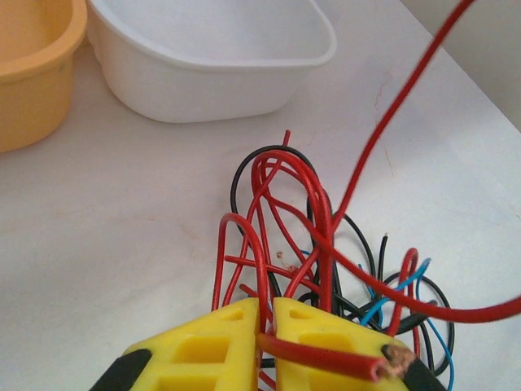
Quick check: is the orange bin at x=42, y=30 within 13 cm of the fingertips on the gripper, as the crow flies?
No
Can you say whether the white bin at x=180, y=60 must move left to come in line with the gripper, which is not moving?
No
